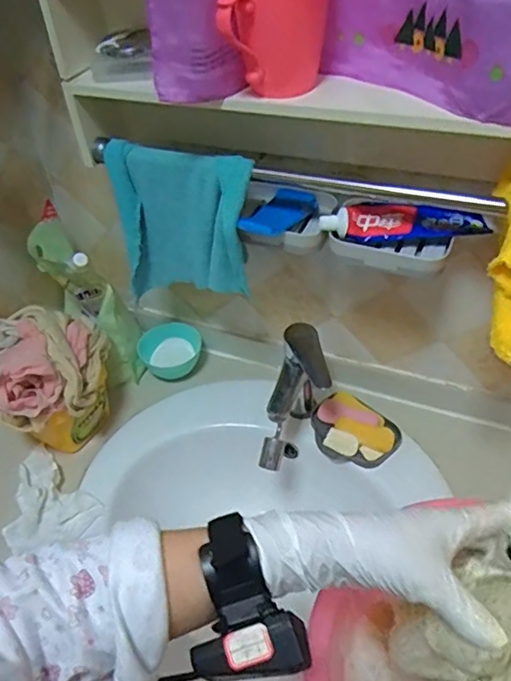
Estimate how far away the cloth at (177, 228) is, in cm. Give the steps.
Edge pixels: (138, 144), (138, 299)
Actual size ≈ 19.0 cm
Apparent size = 299 − 144 = 155 px
Focal length ≈ 550 px
Depth = focal length × actual size ÷ apparent size = 550 × 19.0 ÷ 155 = 67.4 cm
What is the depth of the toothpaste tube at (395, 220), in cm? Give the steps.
Edge pixels: (317, 222), (486, 222)
Actual size ≈ 18.2 cm
Apparent size = 486 − 317 = 169 px
Depth = focal length × actual size ÷ apparent size = 550 × 18.2 ÷ 169 = 59.2 cm
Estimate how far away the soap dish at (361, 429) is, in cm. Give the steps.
Edge pixels: (316, 407), (389, 457)
Actual size ≈ 12.6 cm
Apparent size = √((389 − 316)² + (457 − 407)²) = 88 px
Depth = focal length × actual size ÷ apparent size = 550 × 12.6 ÷ 88 = 78.8 cm
